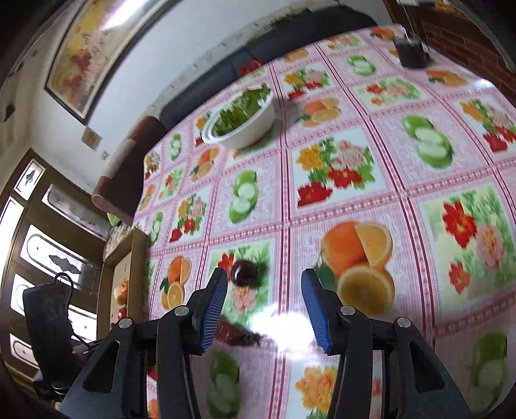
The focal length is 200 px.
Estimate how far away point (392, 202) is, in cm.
15.3
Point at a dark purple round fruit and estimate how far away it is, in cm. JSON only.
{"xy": [244, 271], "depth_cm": 18.7}
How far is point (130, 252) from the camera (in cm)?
41.2
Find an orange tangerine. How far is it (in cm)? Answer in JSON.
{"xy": [366, 288], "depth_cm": 13.6}
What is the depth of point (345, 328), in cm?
6.9
